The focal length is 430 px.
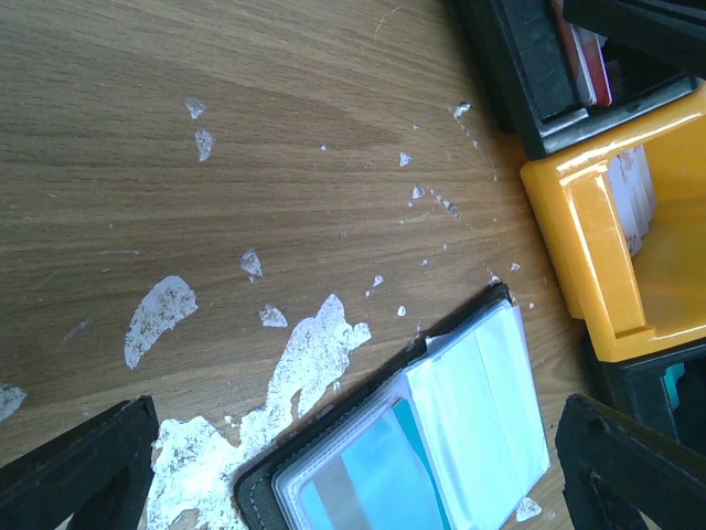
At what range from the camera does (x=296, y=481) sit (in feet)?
0.438

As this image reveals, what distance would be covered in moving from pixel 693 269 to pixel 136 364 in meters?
0.290

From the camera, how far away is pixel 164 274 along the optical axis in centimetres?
12.3

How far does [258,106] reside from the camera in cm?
14.2

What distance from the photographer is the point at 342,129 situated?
0.163 metres

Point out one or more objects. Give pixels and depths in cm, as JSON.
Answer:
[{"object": "table", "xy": [221, 133], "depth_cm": 13.4}]

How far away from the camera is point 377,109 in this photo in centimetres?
17.3

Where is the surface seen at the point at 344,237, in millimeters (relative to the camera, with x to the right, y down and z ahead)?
(-2, -12, 162)

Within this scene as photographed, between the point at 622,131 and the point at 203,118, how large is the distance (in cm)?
17.0

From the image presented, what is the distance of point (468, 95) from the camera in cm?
20.9

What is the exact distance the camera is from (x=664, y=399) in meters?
0.238

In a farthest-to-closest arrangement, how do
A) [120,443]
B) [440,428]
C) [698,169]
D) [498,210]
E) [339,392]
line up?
[698,169]
[498,210]
[440,428]
[339,392]
[120,443]

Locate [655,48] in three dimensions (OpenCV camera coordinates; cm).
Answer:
(10.3, -7.5, 14.4)

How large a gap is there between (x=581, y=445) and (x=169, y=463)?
107mm

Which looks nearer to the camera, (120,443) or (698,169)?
(120,443)

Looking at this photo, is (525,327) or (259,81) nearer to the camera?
(259,81)

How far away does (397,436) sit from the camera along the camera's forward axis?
161 millimetres

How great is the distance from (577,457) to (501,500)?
13.9 centimetres
